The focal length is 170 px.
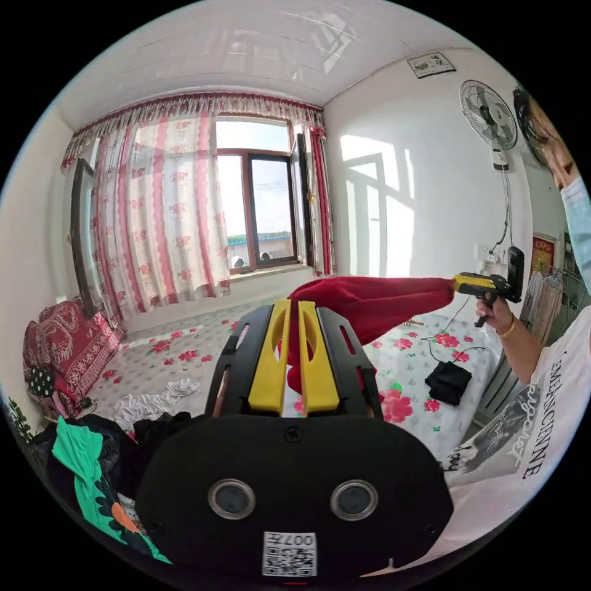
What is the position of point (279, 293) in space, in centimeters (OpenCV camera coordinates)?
(-27.1, -9.0, 247.6)

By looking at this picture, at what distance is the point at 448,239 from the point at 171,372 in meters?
2.70

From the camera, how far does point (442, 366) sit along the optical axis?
0.88 m

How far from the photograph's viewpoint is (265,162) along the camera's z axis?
2.04 metres

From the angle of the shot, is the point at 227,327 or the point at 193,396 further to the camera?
the point at 227,327

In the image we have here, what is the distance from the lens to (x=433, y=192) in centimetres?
114.0

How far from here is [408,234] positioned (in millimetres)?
1542

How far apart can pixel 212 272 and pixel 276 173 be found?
1.73m

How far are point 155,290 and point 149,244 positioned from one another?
55.0 centimetres

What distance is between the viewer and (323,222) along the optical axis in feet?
7.62

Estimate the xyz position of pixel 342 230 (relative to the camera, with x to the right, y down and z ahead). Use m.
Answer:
(0.656, -1.024, 2.384)

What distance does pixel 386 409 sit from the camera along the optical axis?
0.76 metres

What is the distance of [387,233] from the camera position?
69.81 inches

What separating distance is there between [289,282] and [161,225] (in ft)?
5.99

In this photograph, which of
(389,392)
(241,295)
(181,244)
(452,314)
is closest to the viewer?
(389,392)

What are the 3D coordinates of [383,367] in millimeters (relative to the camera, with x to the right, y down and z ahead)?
(600, 468, 1070)

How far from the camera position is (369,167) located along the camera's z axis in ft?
5.32

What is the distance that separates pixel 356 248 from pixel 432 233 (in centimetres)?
107.8

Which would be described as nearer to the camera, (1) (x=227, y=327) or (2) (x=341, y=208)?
(1) (x=227, y=327)

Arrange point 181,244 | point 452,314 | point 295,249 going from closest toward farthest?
point 452,314
point 181,244
point 295,249

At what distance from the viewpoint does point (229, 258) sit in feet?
7.36

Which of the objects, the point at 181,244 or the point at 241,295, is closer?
the point at 181,244

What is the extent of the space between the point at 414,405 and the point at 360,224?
2.08 m
